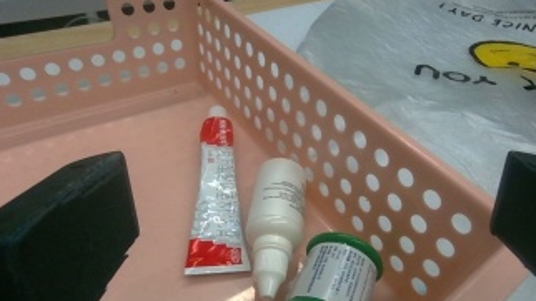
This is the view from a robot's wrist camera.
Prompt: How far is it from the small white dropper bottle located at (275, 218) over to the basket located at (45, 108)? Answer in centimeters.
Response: It's about 20.5 centimeters.

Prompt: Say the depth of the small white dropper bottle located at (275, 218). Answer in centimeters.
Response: About 18.6 centimeters from the camera.

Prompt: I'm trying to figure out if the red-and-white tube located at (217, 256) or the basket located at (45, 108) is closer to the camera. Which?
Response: It looks like the red-and-white tube is nearer.

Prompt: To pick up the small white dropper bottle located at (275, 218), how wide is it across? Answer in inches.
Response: Best guess: 1.1 inches.

